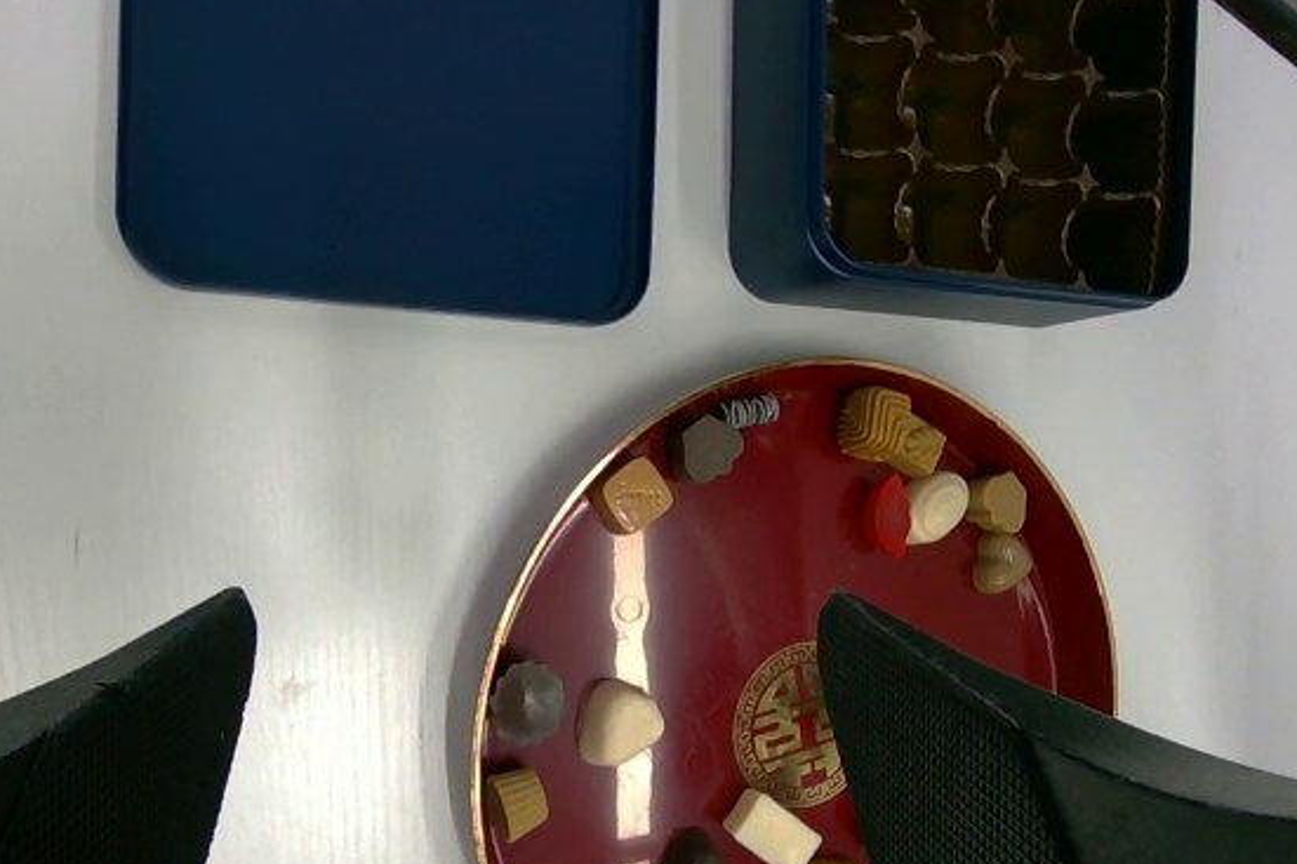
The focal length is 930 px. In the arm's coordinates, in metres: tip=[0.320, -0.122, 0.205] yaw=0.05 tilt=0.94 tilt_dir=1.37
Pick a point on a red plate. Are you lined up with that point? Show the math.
Red plate: pixel (697, 608)
Going straight down, the gripper lands at: (364, 567)
Gap right in the picture ≈ 0.131 m
Gap up in the picture ≈ -0.019 m
Picture right, in the arm's axes = (cos(yaw), sin(yaw)) = (cos(0.05), sin(0.05)) = (0.999, 0.050)
Picture up, in the arm's axes = (-sin(yaw), cos(yaw)) = (-0.050, 0.999)
Move = gap right · picture right + gap up · picture up = 0.131 · (0.999, 0.050) + (-0.019) · (-0.050, 0.999) = (0.132, -0.012) m
Goal = tip + move = (0.320, -0.122) + (0.132, -0.012) = (0.452, -0.134) m
Length of the move = √(0.132² + (-0.012)²) = 0.133 m
Lined up (within 0.02 m)? 0.133 ≥ 0.02, so no
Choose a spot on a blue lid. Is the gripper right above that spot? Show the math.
Blue lid: pixel (368, 118)
Going straight down, the gripper lands at: (364, 567)
Gap right in the picture ≈ 0.000 m
Gap up in the picture ≈ 0.159 m
Picture right, in the arm's axes = (cos(yaw), sin(yaw)) = (cos(0.05), sin(0.05)) = (0.999, 0.050)
Picture up, in the arm's axes = (-sin(yaw), cos(yaw)) = (-0.050, 0.999)
Move = gap right · picture right + gap up · picture up = 0.000 · (0.999, 0.050) + 0.159 · (-0.050, 0.999) = (-0.008, 0.159) m
Goal = tip + move = (0.320, -0.122) + (-0.008, 0.159) = (0.312, 0.037) m
Length of the move = √((-0.008)² + 0.159²) = 0.159 m
Lined up (within 0.02 m)? 0.159 ≥ 0.02, so no
